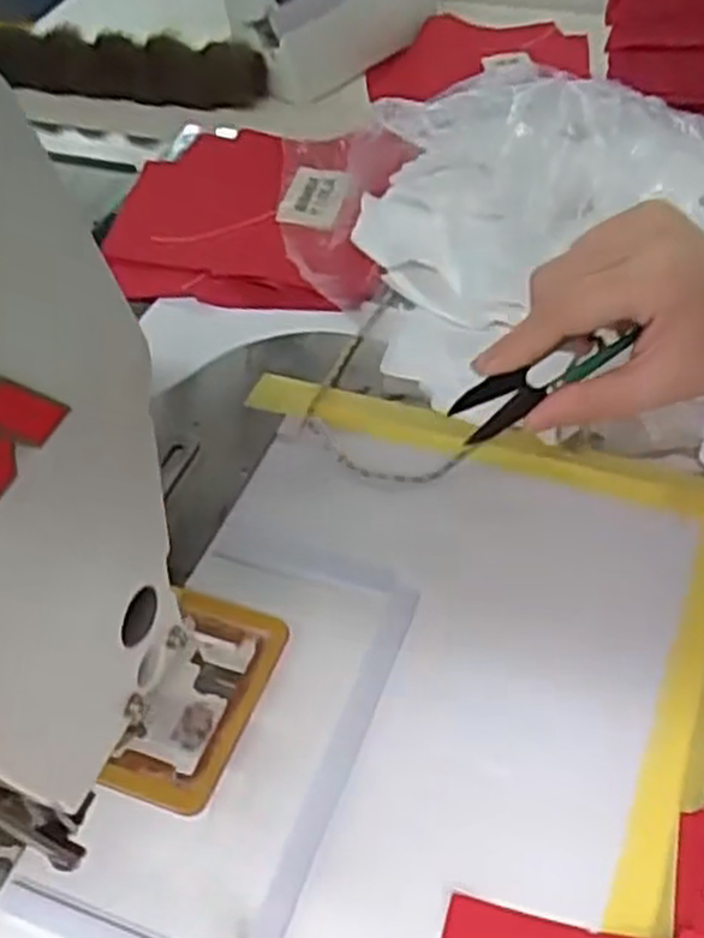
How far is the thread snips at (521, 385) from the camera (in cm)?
36.9
